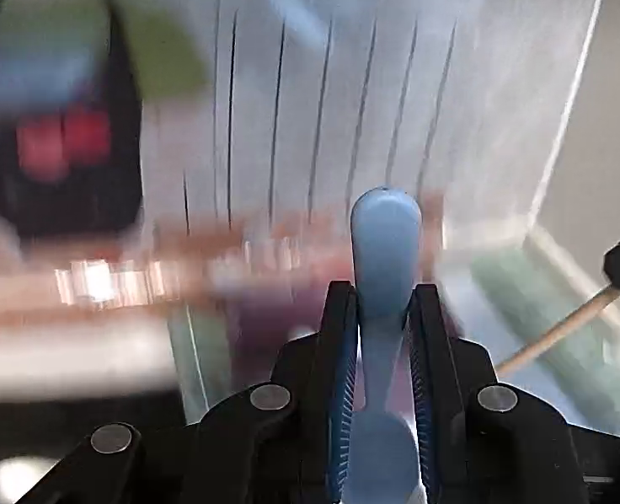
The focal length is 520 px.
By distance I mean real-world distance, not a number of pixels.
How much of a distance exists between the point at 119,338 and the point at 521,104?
498 millimetres

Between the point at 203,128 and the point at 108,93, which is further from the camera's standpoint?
the point at 203,128

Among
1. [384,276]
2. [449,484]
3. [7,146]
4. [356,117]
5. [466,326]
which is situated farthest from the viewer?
[466,326]

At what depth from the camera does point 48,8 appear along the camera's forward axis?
322mm

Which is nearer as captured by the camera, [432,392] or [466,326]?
[432,392]

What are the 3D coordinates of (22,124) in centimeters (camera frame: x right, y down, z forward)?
(-24.2, -9.3, 37.4)

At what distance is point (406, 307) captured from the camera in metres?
0.114

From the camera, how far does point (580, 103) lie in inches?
20.25

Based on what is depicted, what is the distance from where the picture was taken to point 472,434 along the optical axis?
0.077 m

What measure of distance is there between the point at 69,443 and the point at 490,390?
0.440 m

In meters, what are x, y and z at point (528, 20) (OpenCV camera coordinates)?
(0.217, -0.227, 0.445)

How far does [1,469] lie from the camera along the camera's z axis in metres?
0.370

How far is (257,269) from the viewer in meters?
0.541

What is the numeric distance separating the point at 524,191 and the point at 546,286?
0.123m

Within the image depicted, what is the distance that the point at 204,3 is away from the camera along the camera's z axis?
0.357 meters

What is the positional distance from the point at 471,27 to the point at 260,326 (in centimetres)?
33.5

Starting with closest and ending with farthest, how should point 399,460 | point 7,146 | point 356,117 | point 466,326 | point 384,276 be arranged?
point 384,276
point 399,460
point 7,146
point 356,117
point 466,326

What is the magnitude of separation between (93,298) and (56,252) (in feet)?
0.210

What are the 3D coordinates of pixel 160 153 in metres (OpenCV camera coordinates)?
(-0.130, -0.080, 0.430)

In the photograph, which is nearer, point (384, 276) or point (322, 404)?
point (322, 404)

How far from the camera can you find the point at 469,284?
2.050ft

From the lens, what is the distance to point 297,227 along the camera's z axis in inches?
20.72

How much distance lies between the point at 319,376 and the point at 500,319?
1.763 ft
